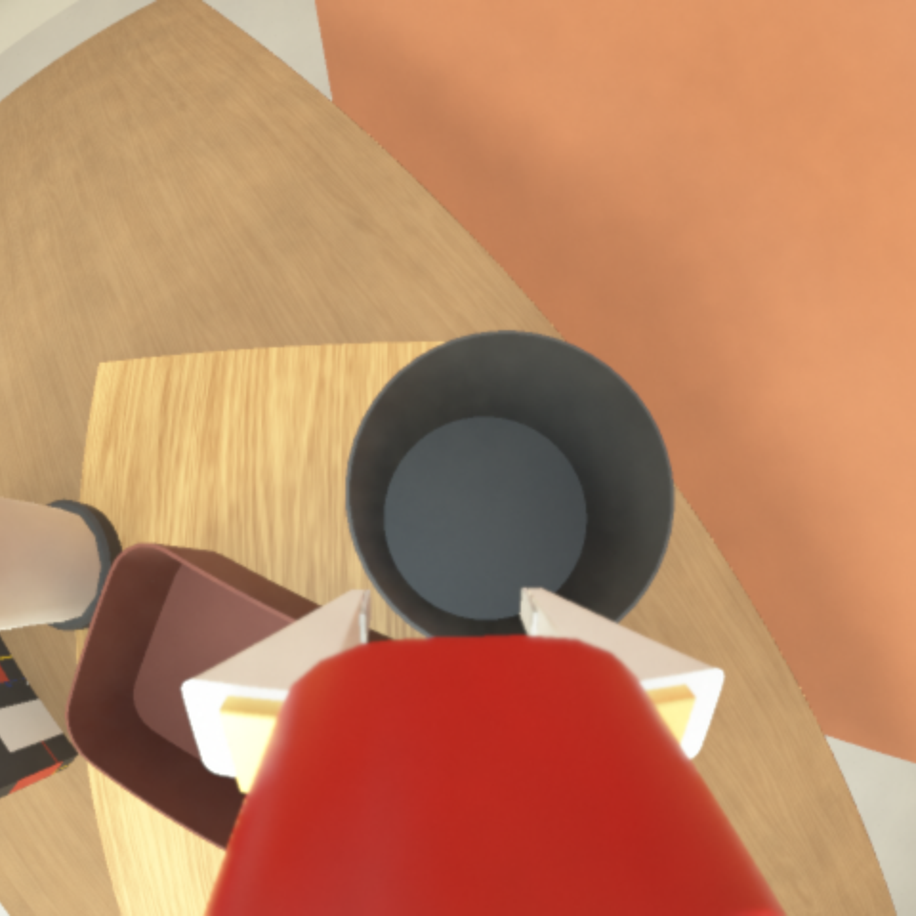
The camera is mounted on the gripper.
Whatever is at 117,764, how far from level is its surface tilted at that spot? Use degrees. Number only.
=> 90
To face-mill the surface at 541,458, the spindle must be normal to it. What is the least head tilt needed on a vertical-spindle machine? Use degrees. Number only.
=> 0
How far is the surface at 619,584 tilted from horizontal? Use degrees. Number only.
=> 88
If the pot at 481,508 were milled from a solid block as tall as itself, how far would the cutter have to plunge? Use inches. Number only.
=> 4.1
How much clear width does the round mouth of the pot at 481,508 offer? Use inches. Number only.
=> 5.2
